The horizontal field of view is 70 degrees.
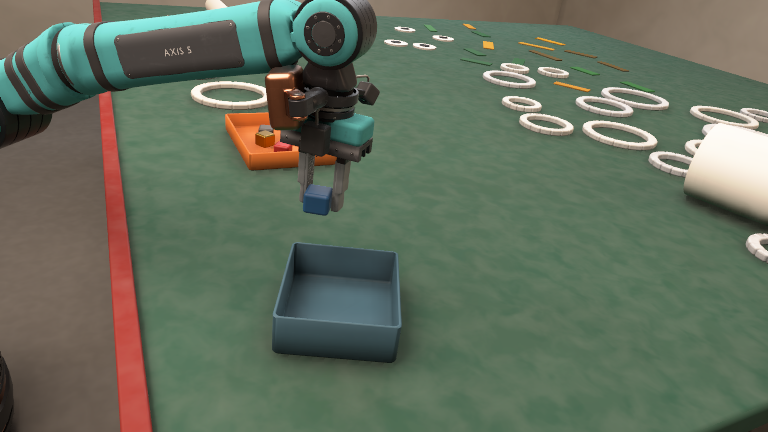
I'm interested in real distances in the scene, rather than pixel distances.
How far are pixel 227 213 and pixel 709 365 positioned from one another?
80.6 centimetres

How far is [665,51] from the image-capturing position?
449.5 centimetres

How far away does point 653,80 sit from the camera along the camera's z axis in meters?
2.531

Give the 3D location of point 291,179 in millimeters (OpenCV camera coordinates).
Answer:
(-194, -77, 1162)

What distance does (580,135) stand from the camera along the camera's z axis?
1.666 metres

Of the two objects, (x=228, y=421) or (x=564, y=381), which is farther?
(x=564, y=381)

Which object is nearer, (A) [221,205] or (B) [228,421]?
(B) [228,421]

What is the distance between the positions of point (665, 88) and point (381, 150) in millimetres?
1657

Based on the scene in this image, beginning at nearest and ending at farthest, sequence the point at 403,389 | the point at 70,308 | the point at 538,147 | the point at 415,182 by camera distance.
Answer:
the point at 403,389, the point at 415,182, the point at 538,147, the point at 70,308

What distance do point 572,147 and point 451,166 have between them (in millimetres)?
440

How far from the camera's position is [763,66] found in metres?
3.836

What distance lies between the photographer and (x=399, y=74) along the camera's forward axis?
2.076 m

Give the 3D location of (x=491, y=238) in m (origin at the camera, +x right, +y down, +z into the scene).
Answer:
(0.201, 0.042, 1.036)

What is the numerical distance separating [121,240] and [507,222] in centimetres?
69.8

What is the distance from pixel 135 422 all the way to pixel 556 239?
30.84 inches

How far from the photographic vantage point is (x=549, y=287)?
2.991 ft

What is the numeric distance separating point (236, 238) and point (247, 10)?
0.410 m

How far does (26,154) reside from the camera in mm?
2812

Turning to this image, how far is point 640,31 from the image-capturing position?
15.367 feet

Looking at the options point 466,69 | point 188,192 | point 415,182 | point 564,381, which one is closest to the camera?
point 564,381

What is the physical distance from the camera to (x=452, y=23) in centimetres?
336.2

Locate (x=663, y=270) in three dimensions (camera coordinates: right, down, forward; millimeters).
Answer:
(507, 99, 1005)

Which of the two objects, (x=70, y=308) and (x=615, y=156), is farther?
(x=70, y=308)
